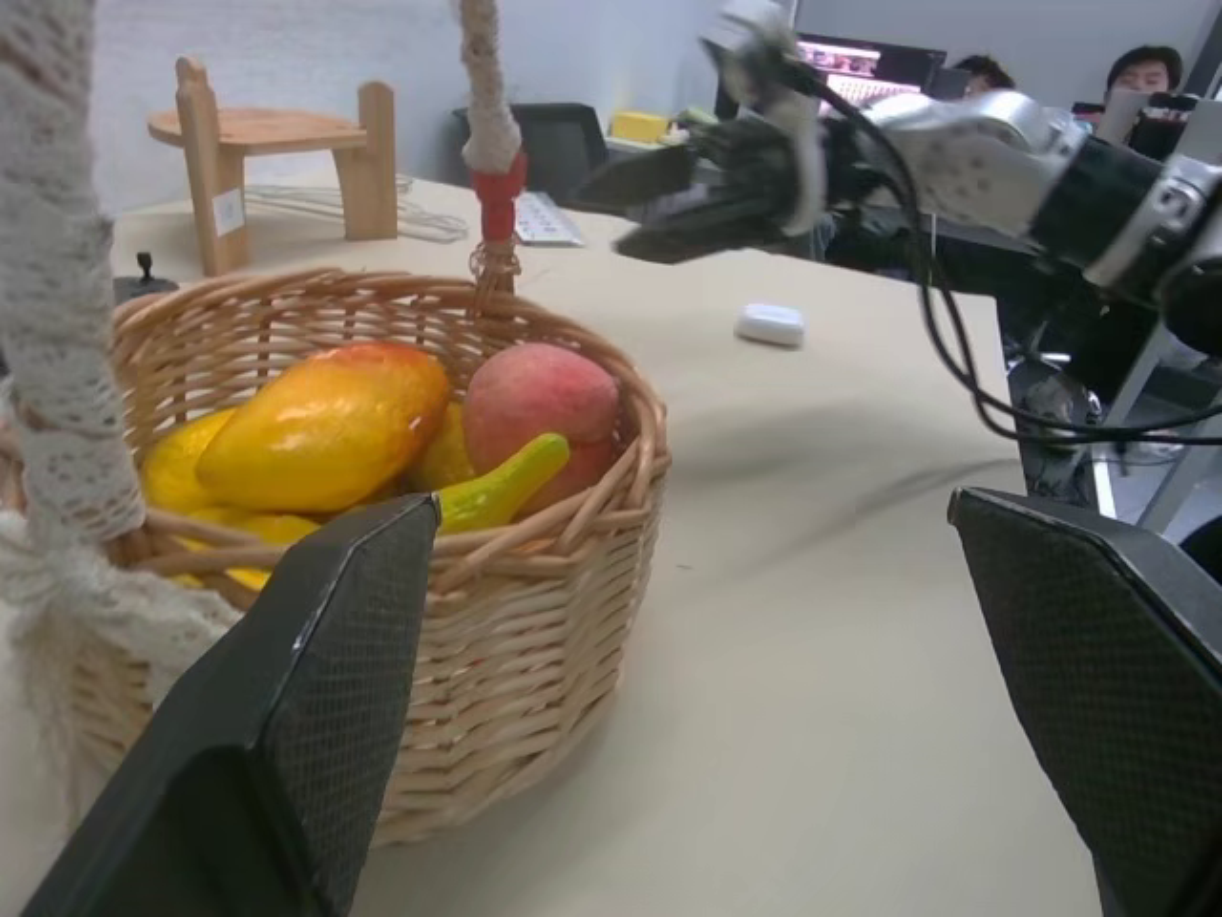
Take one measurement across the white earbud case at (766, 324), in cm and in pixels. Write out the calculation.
Actual size ≈ 5.3 cm
Edge pixels: (737, 320), (805, 330)
Size in the image = √((805 - 737)² + (330 - 320)²) = 69 px
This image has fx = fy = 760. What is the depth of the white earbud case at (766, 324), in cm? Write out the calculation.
Distance from the camera = focal length · actual size / size in the image = 760 · 5.3 / 69 = 58.4 cm
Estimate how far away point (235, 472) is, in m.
0.251
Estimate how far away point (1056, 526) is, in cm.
8.0
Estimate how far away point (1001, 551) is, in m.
0.090
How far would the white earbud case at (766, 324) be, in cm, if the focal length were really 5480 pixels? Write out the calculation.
Distance from the camera = focal length · actual size / size in the image = 5480 · 5.3 / 69 = 420.9 cm
